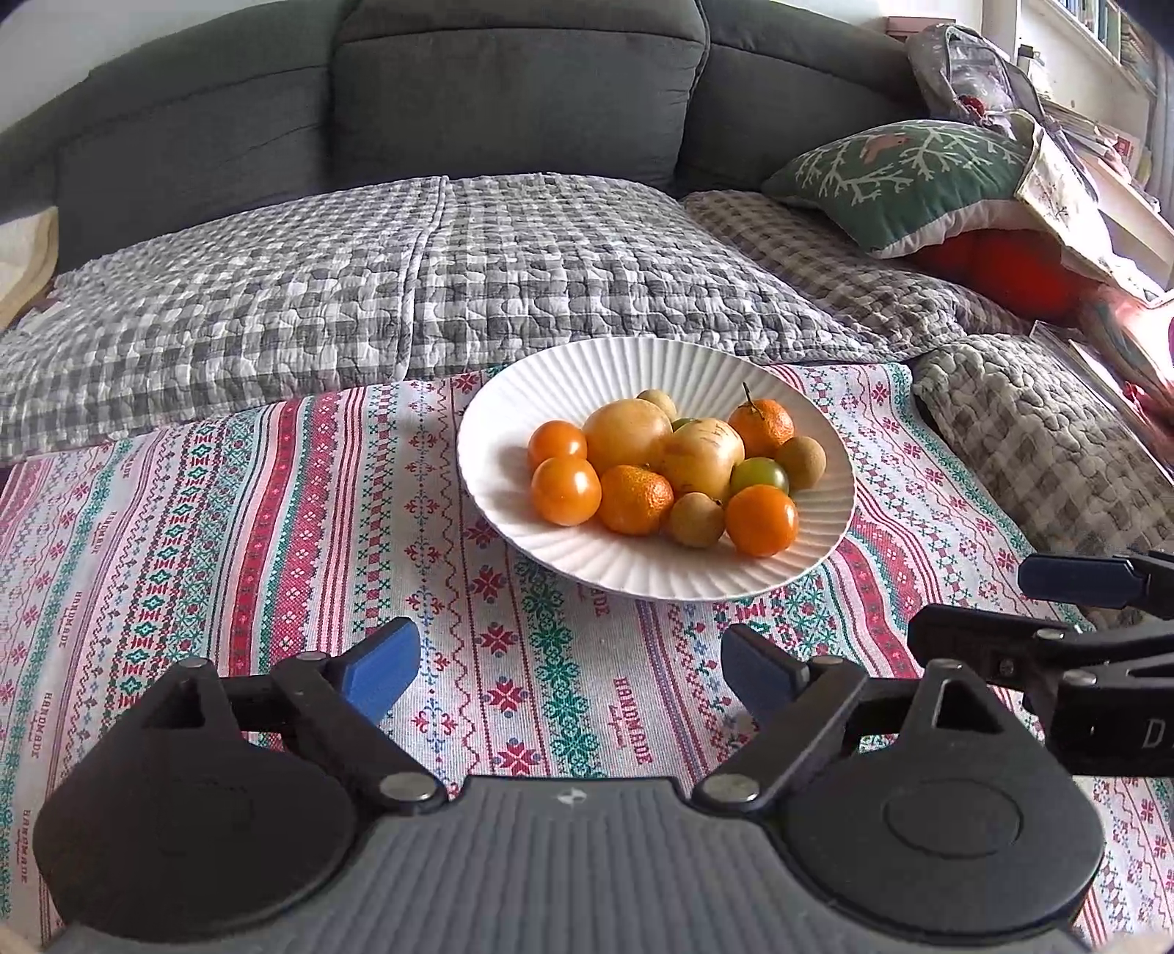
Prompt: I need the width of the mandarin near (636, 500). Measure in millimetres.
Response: 34 millimetres

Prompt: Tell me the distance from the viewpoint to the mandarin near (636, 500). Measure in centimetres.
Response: 25.6 centimetres

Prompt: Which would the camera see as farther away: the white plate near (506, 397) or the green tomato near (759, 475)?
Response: the white plate

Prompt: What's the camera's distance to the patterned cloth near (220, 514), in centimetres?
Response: 28.0 centimetres

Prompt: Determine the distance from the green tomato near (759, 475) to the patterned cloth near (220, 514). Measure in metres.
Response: 0.306 metres

